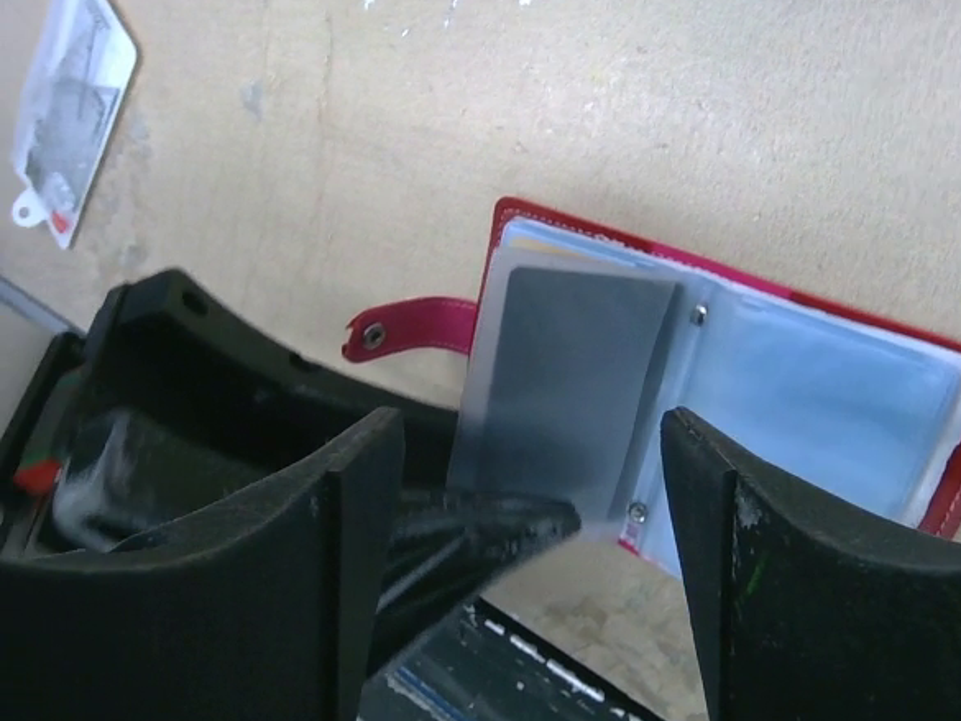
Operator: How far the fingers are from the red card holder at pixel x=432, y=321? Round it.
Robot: About 4 inches from the red card holder at pixel x=432, y=321.
